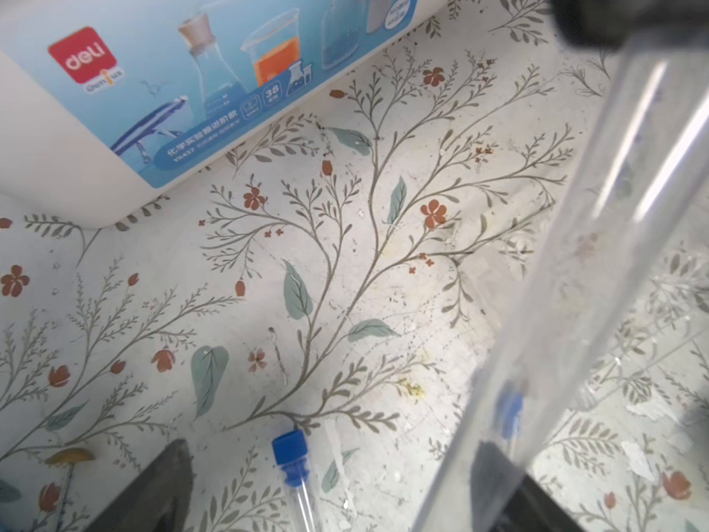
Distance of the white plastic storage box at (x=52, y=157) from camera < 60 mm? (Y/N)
N

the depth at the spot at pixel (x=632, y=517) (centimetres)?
17.1 cm

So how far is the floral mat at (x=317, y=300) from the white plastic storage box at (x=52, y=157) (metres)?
0.130 m

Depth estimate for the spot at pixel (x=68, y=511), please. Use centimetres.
15.6 cm

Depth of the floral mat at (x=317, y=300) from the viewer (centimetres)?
18.8 cm

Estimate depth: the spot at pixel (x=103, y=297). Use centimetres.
18.2 cm

